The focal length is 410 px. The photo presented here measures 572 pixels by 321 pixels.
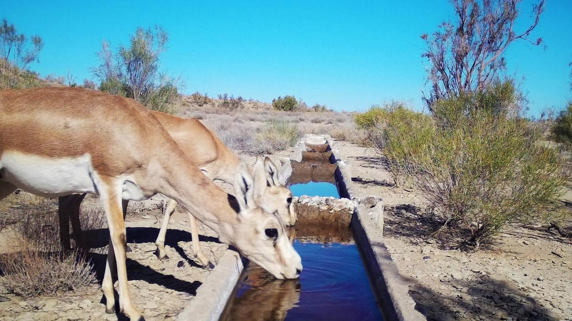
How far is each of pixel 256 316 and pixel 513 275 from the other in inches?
136

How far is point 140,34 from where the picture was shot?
15.5 m

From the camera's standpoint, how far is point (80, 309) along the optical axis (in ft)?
13.5

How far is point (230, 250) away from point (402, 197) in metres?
6.45

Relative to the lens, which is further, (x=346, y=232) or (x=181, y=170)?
(x=346, y=232)

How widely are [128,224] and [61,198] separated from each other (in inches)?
82.2

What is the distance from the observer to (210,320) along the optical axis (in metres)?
3.30

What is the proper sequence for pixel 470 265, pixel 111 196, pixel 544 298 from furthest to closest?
1. pixel 470 265
2. pixel 544 298
3. pixel 111 196

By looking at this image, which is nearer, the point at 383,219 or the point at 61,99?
the point at 61,99

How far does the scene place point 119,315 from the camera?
3.98 meters

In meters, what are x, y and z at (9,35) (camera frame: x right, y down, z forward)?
(-16.93, -7.66, 24.98)

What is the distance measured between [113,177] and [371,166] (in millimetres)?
12715

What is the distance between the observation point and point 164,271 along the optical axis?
5.26 meters

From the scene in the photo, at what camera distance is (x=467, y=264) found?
18.5ft

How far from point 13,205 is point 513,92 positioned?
41.7ft

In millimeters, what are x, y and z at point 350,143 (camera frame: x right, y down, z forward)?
(4113, -1106, 25926)

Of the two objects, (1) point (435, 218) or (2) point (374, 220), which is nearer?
(2) point (374, 220)

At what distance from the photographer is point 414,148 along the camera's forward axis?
8.31 metres

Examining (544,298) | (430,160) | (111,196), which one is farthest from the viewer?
(430,160)

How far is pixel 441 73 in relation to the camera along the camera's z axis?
17.9 metres

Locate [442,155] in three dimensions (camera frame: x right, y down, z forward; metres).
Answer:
(2.60, -0.08, 6.76)

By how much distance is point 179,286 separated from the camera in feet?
15.8

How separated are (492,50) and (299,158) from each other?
385 inches
